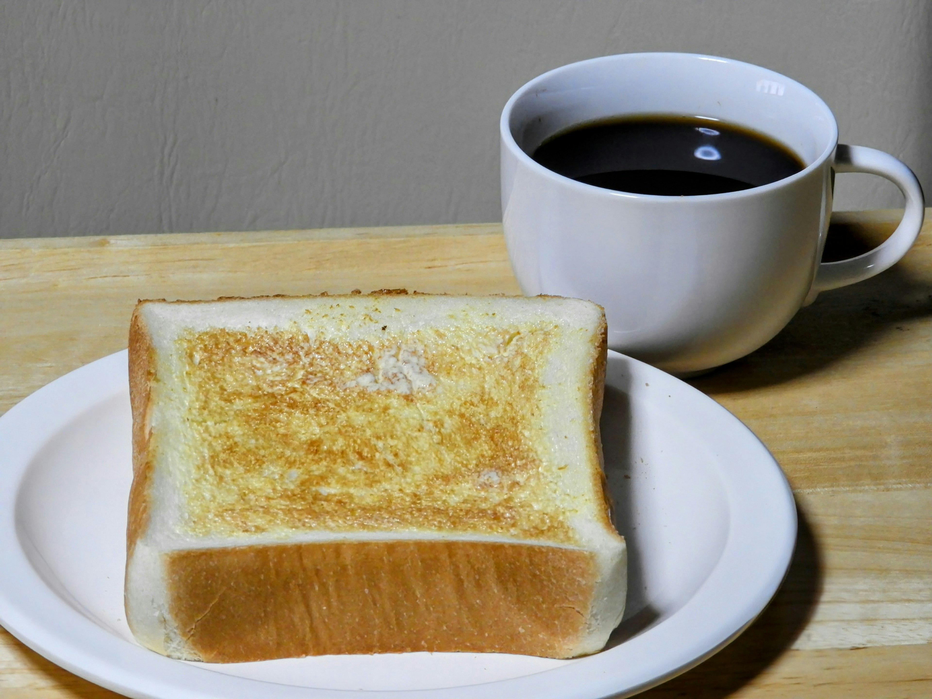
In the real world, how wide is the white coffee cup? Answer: 118mm.
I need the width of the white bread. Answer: 116mm.
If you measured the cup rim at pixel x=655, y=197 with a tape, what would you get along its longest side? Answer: 95mm.
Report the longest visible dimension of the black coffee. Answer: 81mm.
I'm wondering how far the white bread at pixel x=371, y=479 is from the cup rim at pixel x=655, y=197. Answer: 110mm.
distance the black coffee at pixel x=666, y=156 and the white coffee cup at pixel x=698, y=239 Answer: 54mm.
